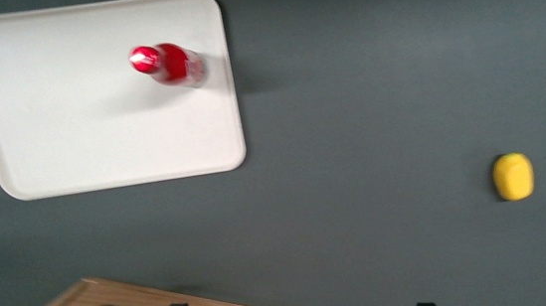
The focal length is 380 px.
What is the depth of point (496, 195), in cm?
65.9
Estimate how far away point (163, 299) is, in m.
0.62
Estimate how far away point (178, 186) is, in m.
0.61
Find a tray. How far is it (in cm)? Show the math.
Pixel: (91, 139)
Opposite edges: (103, 2), (125, 186)
Size in pixels = sqrt((125 - 103)^2 + (186 - 2)^2) = 185 px
Actual size ≈ 27.1 cm
Distance = focal length * actual size / size in pixels = 380 * 27.1 / 185 = 55.7 cm
